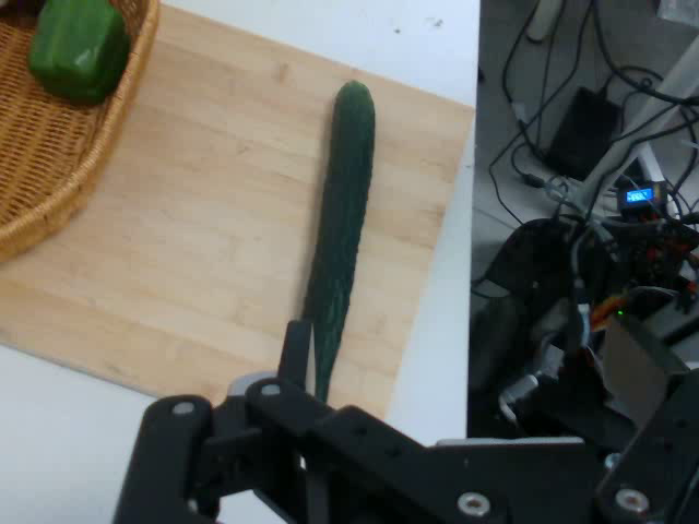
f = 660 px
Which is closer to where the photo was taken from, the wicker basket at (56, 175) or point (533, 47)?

Between the wicker basket at (56, 175) and point (533, 47), the one more in the foreground is the wicker basket at (56, 175).

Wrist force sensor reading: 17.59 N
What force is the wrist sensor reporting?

The wrist sensor is reporting 17.59 N.

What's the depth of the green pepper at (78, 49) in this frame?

Measured from the camera, the green pepper at (78, 49) is 53.6 cm away.

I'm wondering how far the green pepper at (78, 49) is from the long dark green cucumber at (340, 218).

Between the long dark green cucumber at (340, 218) and the green pepper at (78, 49), the distance is 25.0 cm.

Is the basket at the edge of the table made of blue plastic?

No, it's tan wicker

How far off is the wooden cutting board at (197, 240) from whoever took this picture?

Measured from the camera, the wooden cutting board at (197, 240) is 55.3 cm away.

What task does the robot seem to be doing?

Handling vegetables on a board

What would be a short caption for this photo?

Robot gripper over a cucumber

